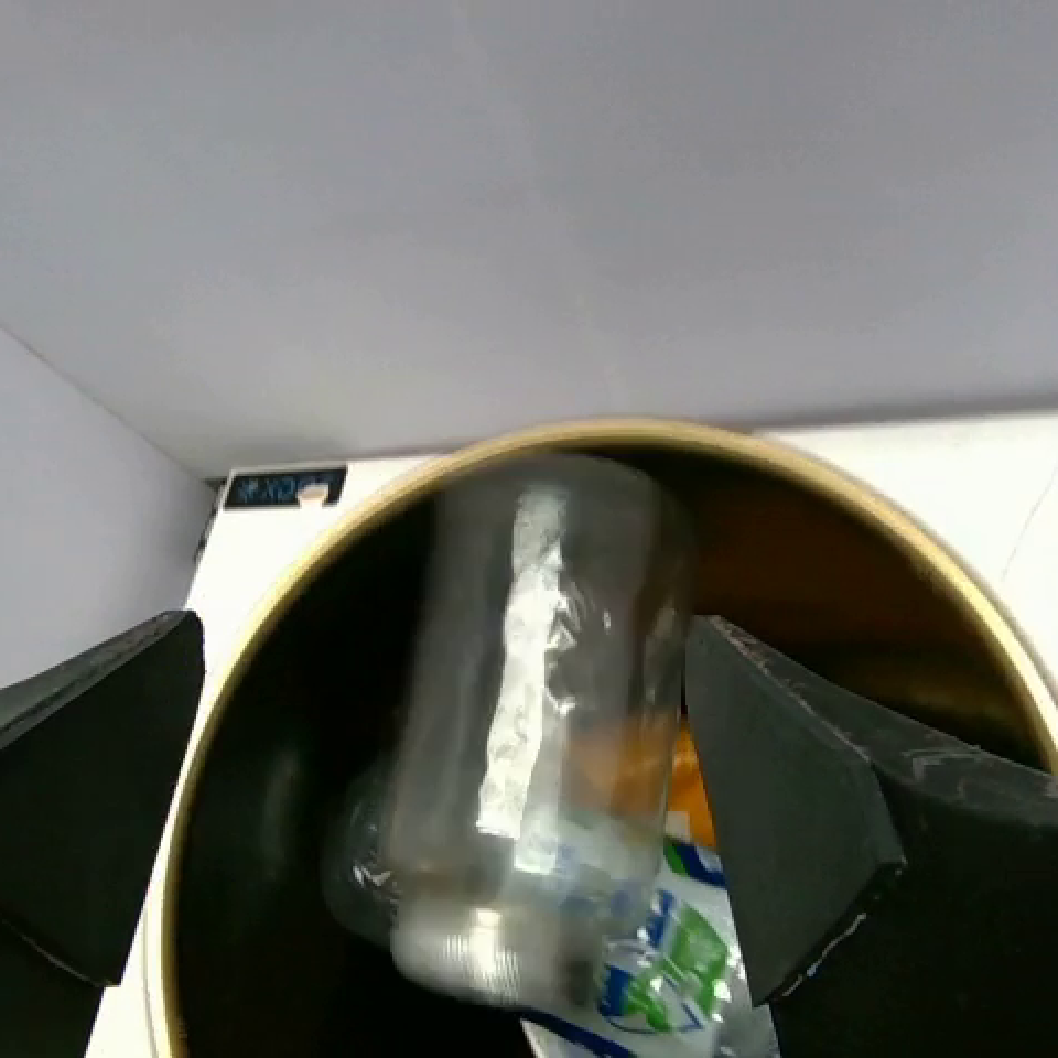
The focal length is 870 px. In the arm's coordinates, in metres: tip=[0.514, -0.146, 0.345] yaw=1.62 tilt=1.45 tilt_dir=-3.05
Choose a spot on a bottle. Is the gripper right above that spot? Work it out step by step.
Bottle: at (527, 783)
Where the gripper would land: (582, 785)
Offset right in the image ≈ -0.013 m
Offset up in the image ≈ 0.001 m
Image right, in the arm's axes = (cos(yaw), sin(yaw)) = (cos(1.62), sin(1.62)) = (-0.049, 0.999)
Image up, in the arm's axes = (-sin(yaw), cos(yaw)) = (-0.999, -0.049)
Move = offset right × image right + offset up × image up = -0.013 × (-0.049, 0.999) + 0.001 × (-0.999, -0.049) = (0.000, -0.013) m
Goal = tip + move = (0.514, -0.146) + (0.000, -0.013) = (0.514, -0.159) m
Length of the move = √(0.000² + (-0.013)²) = 0.013 m
Lined up (within 0.02 m)? 0.013 < 0.02, so yes
